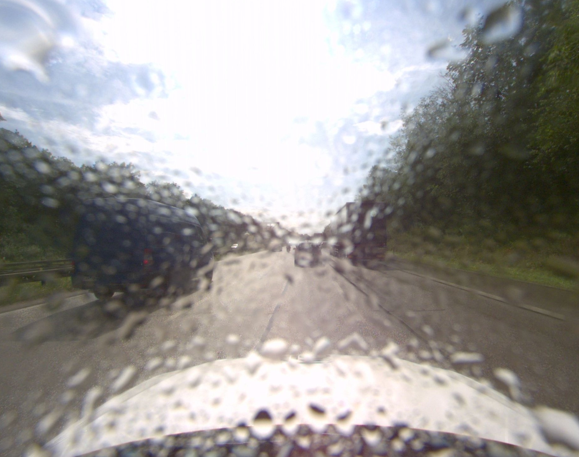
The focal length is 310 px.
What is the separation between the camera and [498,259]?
1739 cm

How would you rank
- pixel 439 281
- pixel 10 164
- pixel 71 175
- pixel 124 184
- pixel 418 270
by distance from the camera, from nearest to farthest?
pixel 439 281, pixel 418 270, pixel 10 164, pixel 71 175, pixel 124 184

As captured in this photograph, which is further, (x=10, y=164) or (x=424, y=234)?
(x=10, y=164)

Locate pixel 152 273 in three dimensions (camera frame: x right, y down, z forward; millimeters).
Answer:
(-3253, 1074, 7438)

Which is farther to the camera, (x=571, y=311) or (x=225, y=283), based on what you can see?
(x=225, y=283)

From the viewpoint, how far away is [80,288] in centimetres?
679

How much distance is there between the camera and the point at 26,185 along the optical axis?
50123mm

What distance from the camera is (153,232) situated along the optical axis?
7705 millimetres

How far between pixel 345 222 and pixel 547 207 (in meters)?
12.1

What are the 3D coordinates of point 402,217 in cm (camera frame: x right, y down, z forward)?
(1680, -157, 4467)

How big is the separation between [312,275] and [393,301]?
652cm

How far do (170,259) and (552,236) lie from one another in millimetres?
17878

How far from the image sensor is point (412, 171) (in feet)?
119

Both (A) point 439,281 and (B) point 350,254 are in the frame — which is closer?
(A) point 439,281

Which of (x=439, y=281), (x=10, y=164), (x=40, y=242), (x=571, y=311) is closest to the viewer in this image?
(x=571, y=311)

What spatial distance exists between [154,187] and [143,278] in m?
76.4

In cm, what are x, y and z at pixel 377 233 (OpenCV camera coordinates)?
(560, 32, 1915)

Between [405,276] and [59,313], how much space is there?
11.3m

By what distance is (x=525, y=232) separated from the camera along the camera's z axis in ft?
57.1

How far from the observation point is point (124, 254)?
22.4 ft

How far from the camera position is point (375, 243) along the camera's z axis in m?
19.0

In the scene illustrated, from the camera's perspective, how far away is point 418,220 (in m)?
41.9

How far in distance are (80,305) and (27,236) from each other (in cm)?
4369
